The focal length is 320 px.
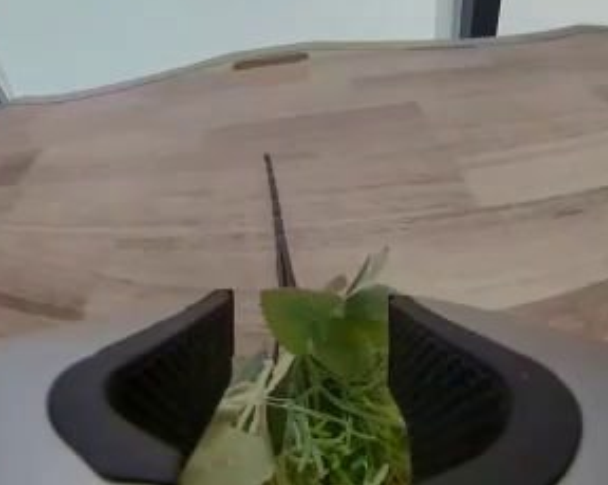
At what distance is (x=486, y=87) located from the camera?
0.31m

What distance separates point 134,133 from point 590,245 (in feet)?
1.55

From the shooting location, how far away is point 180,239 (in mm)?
251

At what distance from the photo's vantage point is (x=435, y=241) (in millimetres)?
217

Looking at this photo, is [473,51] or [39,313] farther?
[473,51]

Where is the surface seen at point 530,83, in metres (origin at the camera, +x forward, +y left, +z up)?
(0.303, -0.281, 0.176)

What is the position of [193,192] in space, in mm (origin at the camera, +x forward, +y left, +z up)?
(281, 101, 42)

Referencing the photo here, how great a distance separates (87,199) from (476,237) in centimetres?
35.4

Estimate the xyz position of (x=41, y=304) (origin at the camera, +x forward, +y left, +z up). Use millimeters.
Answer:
(229, 210, -64)

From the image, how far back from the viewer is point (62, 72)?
0.80m

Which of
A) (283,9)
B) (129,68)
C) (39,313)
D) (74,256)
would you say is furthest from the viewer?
(129,68)

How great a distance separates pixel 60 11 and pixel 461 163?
109.5 centimetres

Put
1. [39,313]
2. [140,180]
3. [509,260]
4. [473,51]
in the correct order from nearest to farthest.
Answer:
[509,260] → [39,313] → [140,180] → [473,51]

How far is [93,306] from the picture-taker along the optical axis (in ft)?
0.73

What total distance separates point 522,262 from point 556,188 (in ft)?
0.27

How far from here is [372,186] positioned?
0.831 feet

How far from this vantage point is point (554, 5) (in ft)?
1.90

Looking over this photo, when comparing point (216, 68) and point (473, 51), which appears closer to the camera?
point (473, 51)

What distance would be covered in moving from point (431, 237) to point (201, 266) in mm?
165

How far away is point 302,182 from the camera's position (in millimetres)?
269

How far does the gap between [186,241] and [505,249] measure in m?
0.23

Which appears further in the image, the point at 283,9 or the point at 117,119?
the point at 283,9

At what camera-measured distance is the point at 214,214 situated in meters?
0.26
